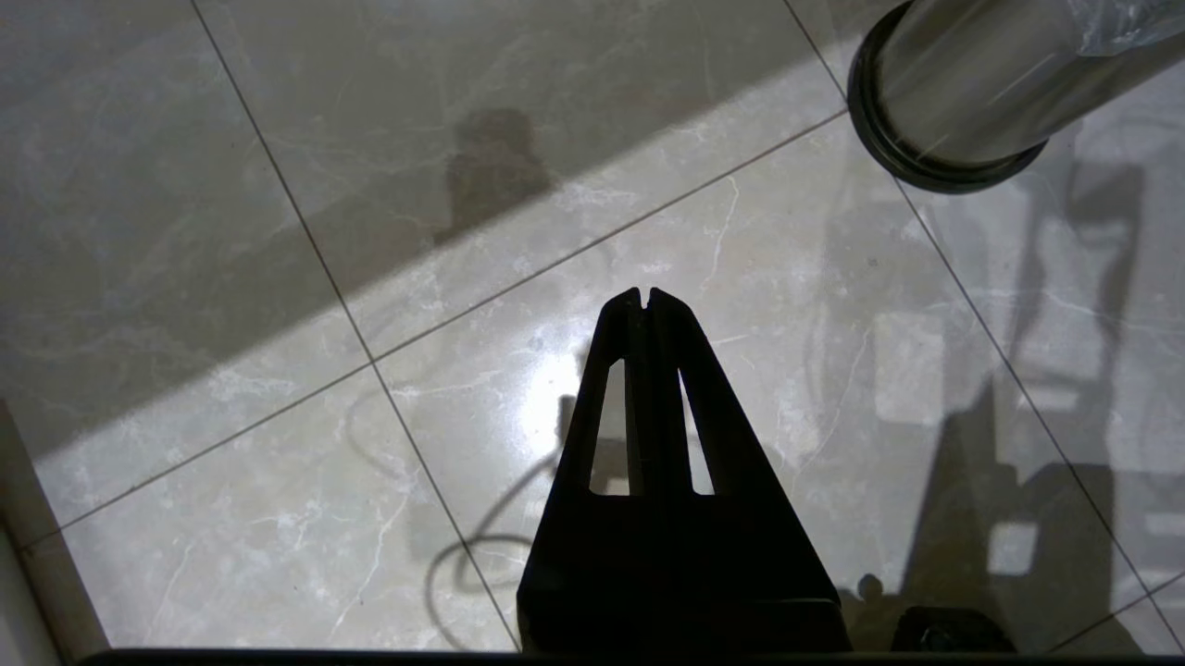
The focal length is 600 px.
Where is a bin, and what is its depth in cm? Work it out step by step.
Location: (973, 82)
Endpoints: (846, 97), (1117, 97)
Span in pixels = 1117 − 846 = 271 px
Physical span ≈ 24.1 cm
Depth = focal length × physical span / span in pixels = 600 × 24.1 / 271 = 53.4 cm
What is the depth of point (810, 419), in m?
0.625
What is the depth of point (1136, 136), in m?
0.649
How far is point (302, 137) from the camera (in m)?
0.656
